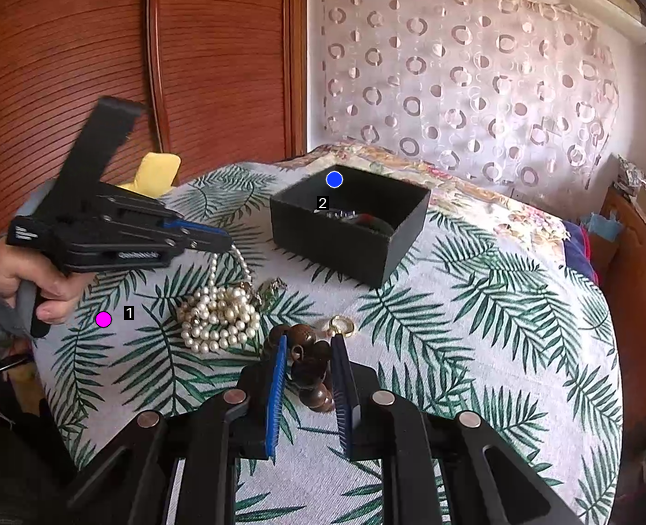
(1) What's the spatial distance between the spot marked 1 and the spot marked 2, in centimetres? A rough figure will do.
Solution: I'd say 31 centimetres.
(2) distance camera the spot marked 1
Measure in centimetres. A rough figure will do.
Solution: The spot marked 1 sits about 21 centimetres away.
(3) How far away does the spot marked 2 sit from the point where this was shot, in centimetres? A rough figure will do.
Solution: Looks like 35 centimetres.
